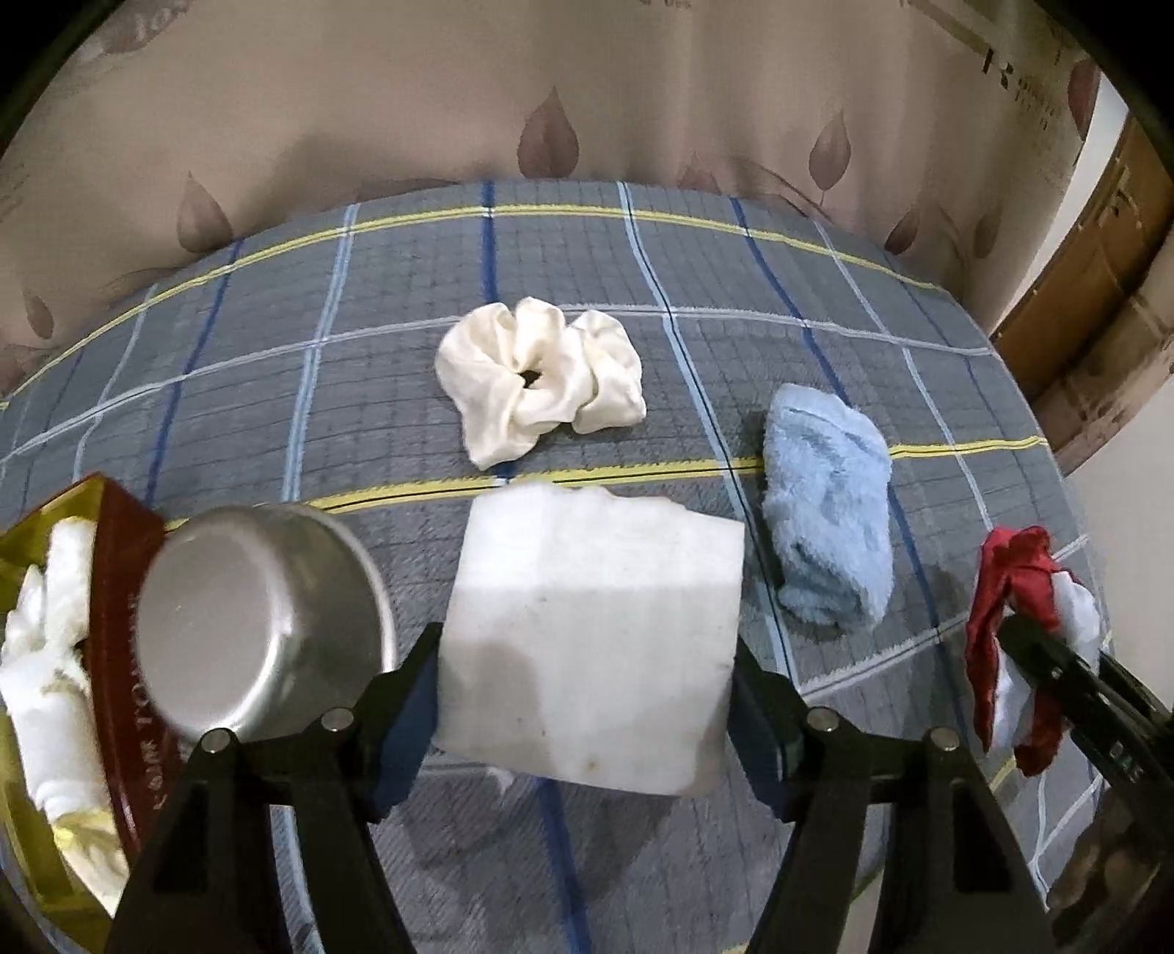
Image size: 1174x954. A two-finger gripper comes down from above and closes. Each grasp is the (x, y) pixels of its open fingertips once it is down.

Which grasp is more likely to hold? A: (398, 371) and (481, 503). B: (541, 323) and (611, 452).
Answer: B

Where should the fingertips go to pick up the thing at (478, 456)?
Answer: [[430, 355], [520, 480]]

